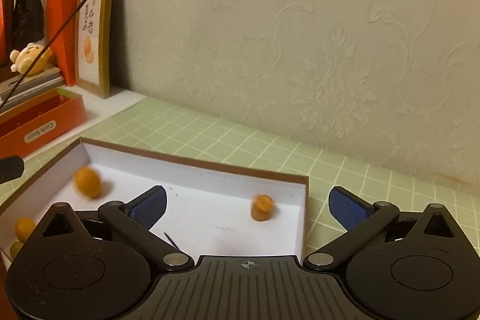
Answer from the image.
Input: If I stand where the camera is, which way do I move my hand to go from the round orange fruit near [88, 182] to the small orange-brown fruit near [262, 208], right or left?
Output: Right
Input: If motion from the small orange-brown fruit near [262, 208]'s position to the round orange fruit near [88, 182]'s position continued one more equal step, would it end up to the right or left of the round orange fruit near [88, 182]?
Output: Left
